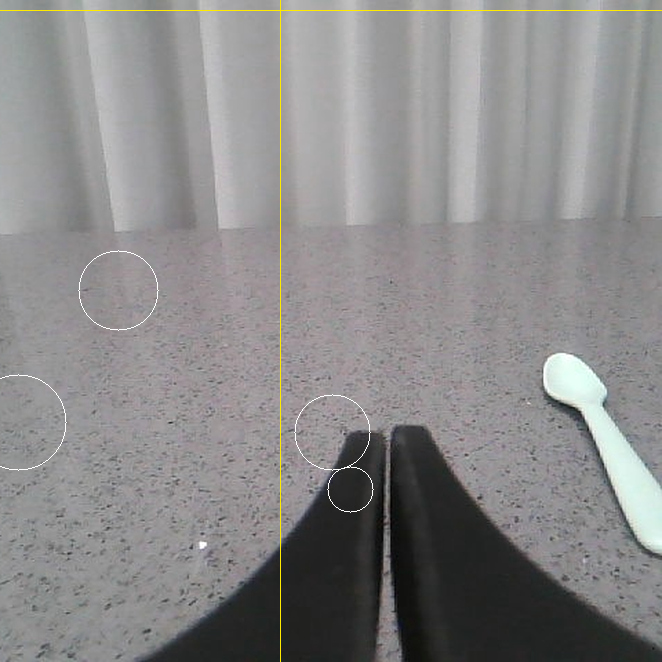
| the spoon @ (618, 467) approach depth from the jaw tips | 15.6 centimetres |
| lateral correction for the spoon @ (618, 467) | right |
